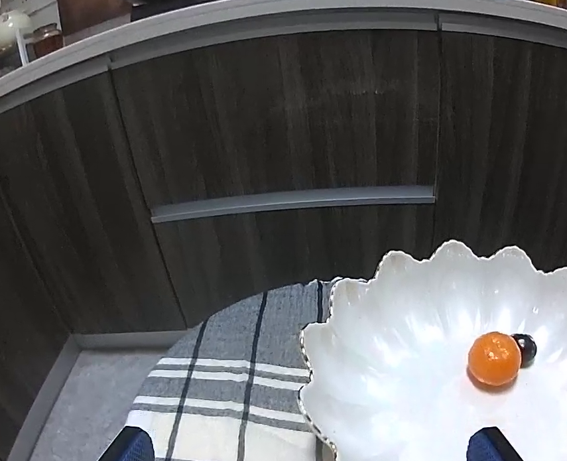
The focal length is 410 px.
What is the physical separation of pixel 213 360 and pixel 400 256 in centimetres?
20.0

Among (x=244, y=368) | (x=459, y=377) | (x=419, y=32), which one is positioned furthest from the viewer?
(x=419, y=32)

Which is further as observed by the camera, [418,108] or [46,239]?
[46,239]

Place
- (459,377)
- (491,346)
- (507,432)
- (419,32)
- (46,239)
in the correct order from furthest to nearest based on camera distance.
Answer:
(46,239) > (419,32) > (459,377) > (491,346) > (507,432)

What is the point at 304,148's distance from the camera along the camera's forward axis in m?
0.76

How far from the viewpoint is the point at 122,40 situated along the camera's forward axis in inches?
25.33

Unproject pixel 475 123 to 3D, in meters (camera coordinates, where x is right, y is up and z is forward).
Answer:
(0.347, 0.214, 0.686)

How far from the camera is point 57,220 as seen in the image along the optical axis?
854 mm

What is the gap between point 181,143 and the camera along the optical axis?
76.4 centimetres

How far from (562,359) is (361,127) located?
0.54 metres

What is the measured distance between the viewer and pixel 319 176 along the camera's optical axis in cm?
78.0

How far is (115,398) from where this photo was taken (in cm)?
93.4

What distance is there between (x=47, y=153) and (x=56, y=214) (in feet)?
0.49

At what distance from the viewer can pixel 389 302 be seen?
34.8 centimetres

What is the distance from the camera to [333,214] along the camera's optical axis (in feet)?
2.65

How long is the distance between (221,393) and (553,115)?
0.76m

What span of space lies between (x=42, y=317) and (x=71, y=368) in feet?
0.66

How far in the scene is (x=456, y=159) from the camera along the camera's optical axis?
72.6cm

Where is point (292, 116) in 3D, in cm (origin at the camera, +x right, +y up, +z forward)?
(1.3, 20.9, 72.5)

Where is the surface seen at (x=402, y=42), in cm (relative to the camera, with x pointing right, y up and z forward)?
(19.4, 33.6, 63.6)

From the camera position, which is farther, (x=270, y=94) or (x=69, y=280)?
(x=69, y=280)

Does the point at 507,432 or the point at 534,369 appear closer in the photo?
the point at 507,432

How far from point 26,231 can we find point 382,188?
2.734 ft
